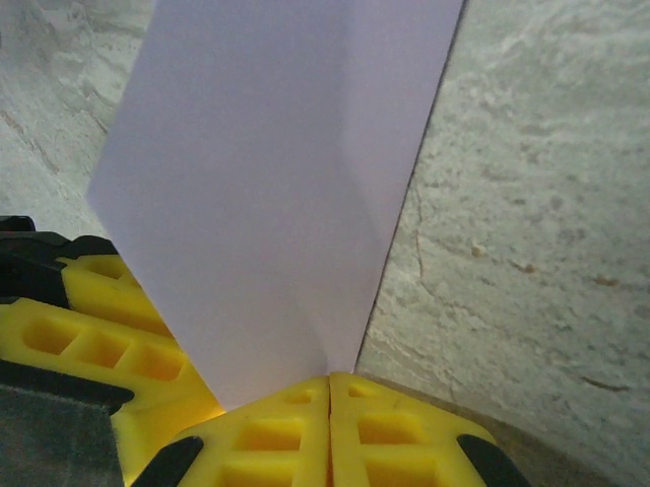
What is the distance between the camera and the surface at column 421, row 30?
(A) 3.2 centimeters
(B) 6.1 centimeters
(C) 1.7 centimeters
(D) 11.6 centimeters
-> B
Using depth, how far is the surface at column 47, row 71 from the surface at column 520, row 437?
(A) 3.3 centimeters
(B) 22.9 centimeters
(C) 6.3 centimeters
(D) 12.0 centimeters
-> B
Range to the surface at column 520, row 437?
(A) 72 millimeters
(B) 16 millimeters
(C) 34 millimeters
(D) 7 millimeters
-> A
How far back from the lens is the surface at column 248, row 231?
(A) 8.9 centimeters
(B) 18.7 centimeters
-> A
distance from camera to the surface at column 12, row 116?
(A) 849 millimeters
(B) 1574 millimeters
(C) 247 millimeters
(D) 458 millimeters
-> C
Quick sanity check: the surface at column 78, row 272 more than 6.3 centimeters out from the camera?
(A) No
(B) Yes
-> B
